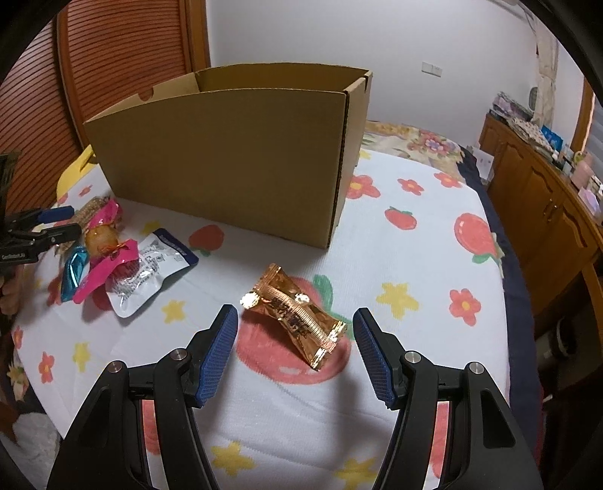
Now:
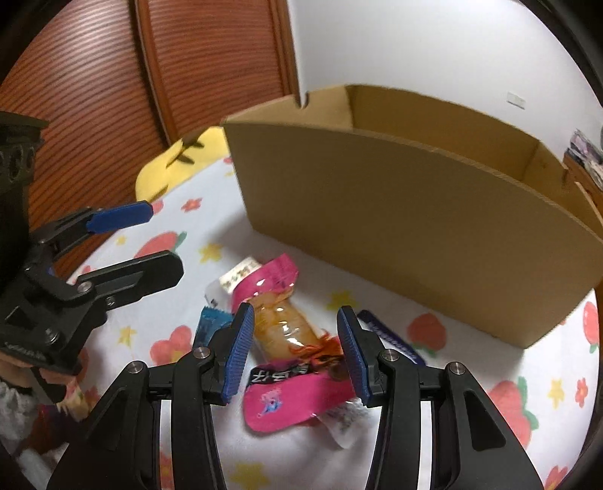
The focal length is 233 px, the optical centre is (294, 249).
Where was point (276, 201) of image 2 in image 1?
[113, 167]
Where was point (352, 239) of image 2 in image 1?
[147, 178]
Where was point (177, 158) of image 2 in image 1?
[88, 161]
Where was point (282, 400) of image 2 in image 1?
[88, 280]
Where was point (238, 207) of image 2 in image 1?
hidden
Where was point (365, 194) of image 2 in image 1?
[136, 144]
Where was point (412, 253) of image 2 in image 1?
[172, 174]
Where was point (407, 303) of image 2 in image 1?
[195, 220]
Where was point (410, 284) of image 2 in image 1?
[188, 201]
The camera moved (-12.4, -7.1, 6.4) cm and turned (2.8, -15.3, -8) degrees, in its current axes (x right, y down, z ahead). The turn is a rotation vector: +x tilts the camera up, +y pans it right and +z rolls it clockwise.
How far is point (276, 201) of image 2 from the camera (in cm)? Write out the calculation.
Same point in image 1: (113, 167)
Lens distortion: too large to triangulate
Depth ≈ 18.8 cm
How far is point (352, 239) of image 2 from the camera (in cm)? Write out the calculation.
Same point in image 1: (147, 178)
Lens distortion: too large to triangulate
Depth ≈ 16.5 cm
